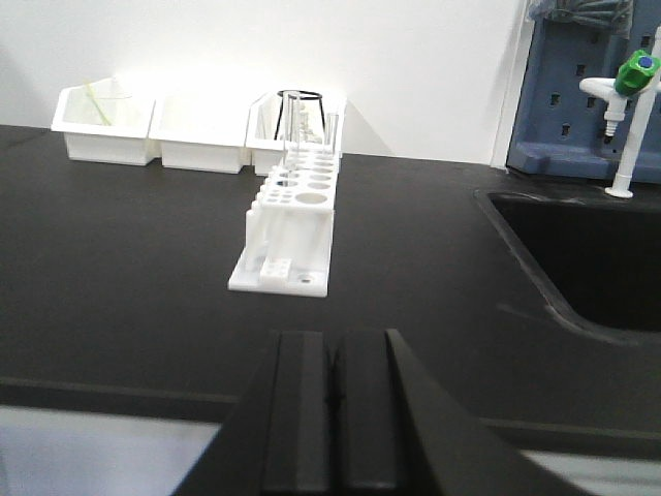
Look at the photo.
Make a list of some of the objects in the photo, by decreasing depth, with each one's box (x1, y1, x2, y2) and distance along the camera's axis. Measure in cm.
1. white plastic bin: [150, 87, 254, 174], 104.5 cm
2. white plastic bin: [52, 78, 160, 165], 91.9 cm
3. glass test tube: [283, 91, 302, 156], 87.8 cm
4. white plastic bin: [246, 91, 346, 176], 84.1 cm
5. white faucet: [580, 26, 661, 198], 74.3 cm
6. white test tube rack: [228, 100, 340, 298], 50.3 cm

